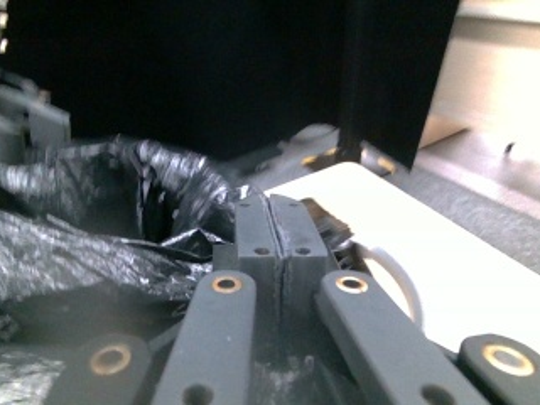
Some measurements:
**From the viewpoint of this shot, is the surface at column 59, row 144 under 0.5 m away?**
yes

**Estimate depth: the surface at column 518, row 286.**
0.45 m

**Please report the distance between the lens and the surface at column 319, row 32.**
1.53 m

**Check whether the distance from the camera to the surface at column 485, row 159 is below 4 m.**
yes

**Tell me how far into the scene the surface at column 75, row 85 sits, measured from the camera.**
1.13 m

